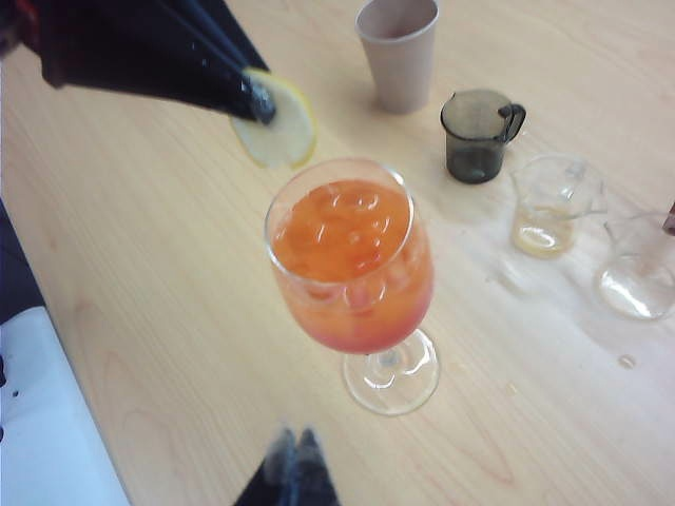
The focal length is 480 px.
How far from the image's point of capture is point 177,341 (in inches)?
16.46

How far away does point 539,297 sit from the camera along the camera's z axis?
37.6cm

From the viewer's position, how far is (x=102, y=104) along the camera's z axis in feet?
2.001

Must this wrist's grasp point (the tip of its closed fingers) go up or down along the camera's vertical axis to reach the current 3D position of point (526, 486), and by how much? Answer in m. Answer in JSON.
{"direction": "down", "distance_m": 0.116}

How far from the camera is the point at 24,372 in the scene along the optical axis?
430 millimetres

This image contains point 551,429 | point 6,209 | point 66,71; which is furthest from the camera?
point 6,209

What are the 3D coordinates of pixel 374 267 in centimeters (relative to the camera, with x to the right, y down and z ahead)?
(1.4, 0.7, 21.0)

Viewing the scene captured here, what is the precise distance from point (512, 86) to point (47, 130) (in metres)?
0.555

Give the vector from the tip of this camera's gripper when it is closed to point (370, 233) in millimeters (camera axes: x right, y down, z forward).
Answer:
(21, -45, 123)

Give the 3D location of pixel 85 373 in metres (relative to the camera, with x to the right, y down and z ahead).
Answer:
(-0.224, 0.107, 0.420)

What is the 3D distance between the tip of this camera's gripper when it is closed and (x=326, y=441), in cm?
27.6

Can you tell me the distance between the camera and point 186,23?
17.5 centimetres

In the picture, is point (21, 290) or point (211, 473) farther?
point (21, 290)

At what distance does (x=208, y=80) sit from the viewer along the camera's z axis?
7.25 inches

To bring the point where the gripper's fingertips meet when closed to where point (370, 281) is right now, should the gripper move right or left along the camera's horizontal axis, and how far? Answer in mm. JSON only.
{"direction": "right", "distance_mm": 20}

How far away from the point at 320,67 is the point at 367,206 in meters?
0.393

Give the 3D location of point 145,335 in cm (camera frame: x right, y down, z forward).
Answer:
(-17.6, 7.5, 42.7)

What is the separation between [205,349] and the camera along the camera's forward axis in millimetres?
409

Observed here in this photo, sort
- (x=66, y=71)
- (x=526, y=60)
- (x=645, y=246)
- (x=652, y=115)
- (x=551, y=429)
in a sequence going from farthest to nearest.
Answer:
(x=526, y=60), (x=652, y=115), (x=645, y=246), (x=551, y=429), (x=66, y=71)

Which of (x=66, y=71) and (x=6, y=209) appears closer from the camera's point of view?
(x=66, y=71)

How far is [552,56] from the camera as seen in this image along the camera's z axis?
1.648 ft

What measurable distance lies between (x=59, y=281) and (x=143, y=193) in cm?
12.1

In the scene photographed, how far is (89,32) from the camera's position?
17.2 centimetres

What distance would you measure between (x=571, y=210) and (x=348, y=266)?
0.276 meters

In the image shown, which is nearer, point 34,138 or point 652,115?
point 652,115

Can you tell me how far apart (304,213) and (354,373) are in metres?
0.184

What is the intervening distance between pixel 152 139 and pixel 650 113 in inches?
20.35
